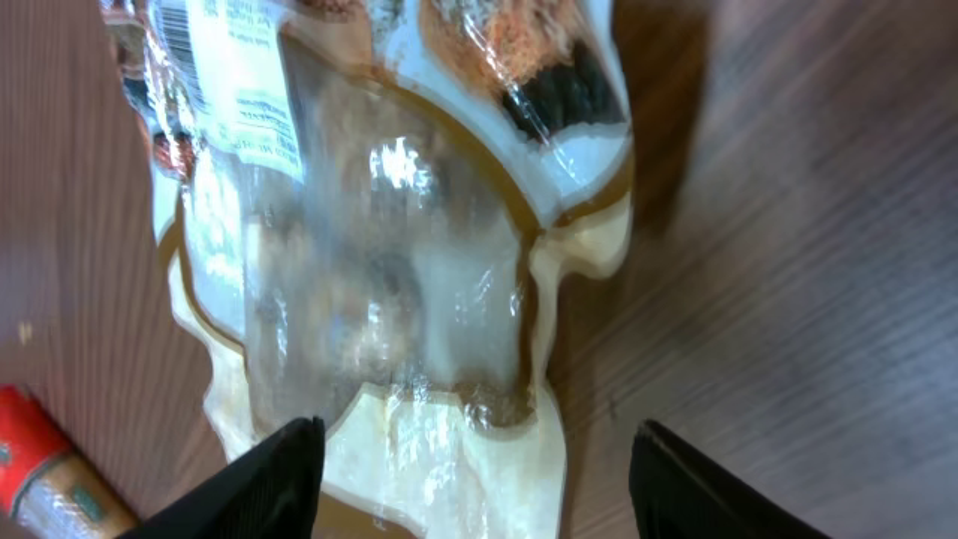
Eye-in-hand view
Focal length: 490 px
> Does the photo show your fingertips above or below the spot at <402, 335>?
below
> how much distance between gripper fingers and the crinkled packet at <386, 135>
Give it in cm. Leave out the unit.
6.7
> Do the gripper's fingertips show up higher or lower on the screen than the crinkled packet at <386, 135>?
lower
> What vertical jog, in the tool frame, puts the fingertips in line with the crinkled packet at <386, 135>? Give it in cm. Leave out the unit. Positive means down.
-5.3
